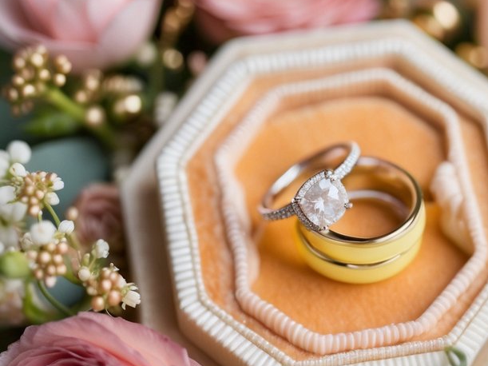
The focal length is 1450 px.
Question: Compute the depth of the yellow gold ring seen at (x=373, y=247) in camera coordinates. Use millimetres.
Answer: 206

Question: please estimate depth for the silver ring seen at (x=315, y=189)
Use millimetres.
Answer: 213

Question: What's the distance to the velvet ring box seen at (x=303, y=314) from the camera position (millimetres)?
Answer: 209

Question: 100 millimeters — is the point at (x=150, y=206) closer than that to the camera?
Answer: nope

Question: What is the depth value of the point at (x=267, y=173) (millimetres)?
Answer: 226

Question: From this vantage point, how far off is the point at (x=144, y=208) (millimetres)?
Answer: 221

